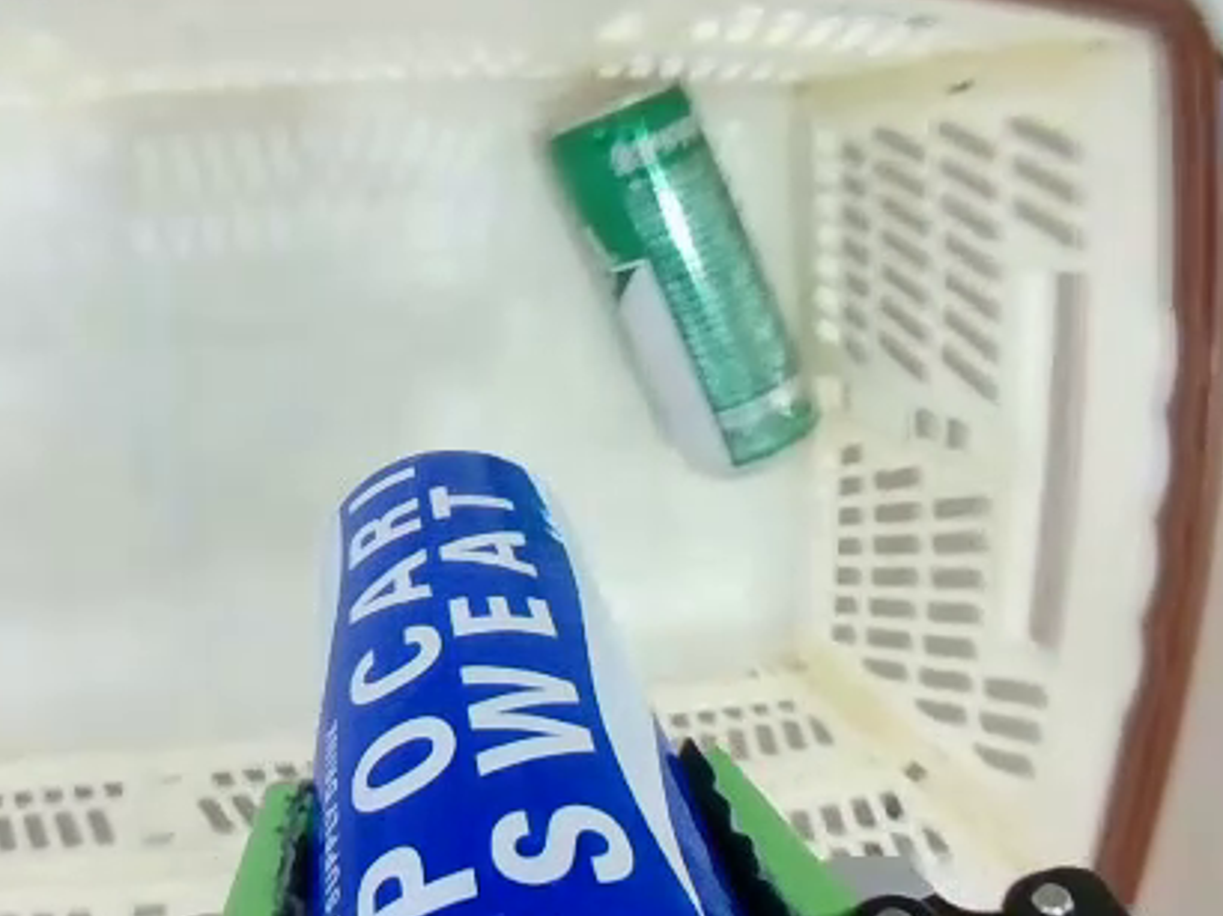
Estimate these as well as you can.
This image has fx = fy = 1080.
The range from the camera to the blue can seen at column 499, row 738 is 4.8 inches.
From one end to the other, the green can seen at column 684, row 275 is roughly 5.0 inches.
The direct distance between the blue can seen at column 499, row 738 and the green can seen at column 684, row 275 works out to 9.8 inches.
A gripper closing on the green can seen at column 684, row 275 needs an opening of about 2.0 inches.
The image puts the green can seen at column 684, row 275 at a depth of 13.3 inches.
